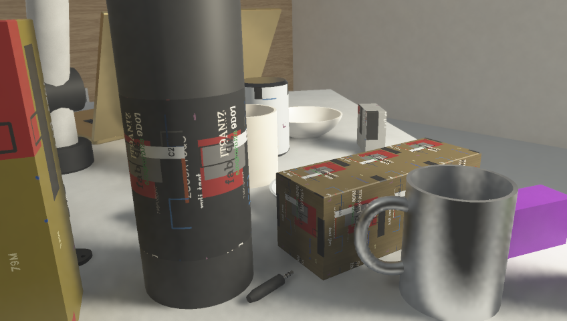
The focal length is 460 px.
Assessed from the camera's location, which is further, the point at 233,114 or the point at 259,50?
the point at 259,50

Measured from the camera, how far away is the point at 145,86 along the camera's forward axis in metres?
0.28

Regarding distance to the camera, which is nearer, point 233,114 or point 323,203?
point 233,114

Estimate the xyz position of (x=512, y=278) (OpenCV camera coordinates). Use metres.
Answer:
(0.182, 0.094, 0.363)

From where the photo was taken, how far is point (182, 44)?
0.907 ft

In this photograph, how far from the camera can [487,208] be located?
28.6 cm

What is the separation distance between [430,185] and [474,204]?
0.07m

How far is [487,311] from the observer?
313mm

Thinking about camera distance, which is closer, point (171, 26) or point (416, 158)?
point (171, 26)

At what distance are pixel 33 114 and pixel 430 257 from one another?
0.869 feet

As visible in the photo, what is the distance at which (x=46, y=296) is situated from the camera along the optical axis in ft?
0.92

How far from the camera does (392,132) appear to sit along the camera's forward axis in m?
0.80

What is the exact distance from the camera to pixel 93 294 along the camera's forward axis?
13.95 inches

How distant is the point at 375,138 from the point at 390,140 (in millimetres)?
89

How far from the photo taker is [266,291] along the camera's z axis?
0.34 meters

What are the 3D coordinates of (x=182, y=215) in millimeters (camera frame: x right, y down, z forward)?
(-69, 38, 310)

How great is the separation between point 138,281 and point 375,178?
211 mm
